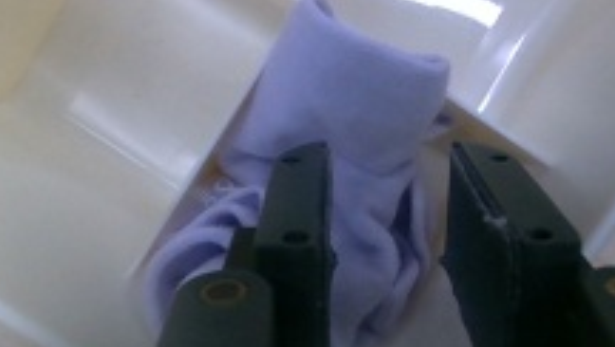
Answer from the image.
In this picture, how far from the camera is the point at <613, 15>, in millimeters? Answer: 131 mm
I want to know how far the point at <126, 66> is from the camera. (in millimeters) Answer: 167 mm
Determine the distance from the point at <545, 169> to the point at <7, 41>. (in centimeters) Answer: 12.5 cm
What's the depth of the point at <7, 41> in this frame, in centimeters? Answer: 14.8 cm
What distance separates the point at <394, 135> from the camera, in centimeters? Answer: 10.1 cm
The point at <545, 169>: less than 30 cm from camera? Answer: Yes
